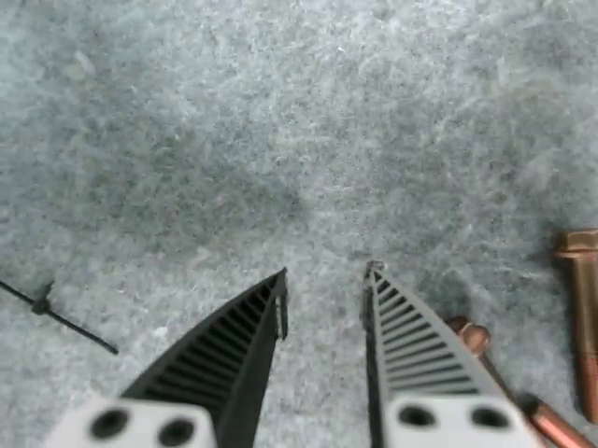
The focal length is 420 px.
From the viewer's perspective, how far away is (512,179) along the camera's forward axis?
17.2cm

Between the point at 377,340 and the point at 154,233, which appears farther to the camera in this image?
the point at 154,233

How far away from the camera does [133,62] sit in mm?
174

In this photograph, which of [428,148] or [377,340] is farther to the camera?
[428,148]

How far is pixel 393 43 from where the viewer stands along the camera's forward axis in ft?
0.579

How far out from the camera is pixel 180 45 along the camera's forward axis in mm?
175

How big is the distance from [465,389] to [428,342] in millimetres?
16

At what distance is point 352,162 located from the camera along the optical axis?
0.172 metres

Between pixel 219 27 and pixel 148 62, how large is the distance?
33mm

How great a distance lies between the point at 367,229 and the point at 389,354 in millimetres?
81

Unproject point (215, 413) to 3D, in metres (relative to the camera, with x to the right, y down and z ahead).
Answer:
(-0.016, 0.037, 0.081)

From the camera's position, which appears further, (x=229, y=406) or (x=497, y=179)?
(x=497, y=179)

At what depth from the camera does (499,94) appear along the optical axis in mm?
175

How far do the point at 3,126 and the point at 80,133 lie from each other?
0.032m

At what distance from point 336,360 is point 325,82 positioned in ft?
0.369

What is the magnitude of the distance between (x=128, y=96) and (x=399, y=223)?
0.122 meters

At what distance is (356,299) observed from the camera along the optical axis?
16.7cm

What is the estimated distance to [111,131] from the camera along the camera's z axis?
171 millimetres

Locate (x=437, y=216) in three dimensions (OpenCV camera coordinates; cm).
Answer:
(5.6, -0.3, 17.0)

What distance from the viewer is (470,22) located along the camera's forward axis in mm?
178

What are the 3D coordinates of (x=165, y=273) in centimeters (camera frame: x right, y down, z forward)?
(-5.2, 2.0, 16.6)
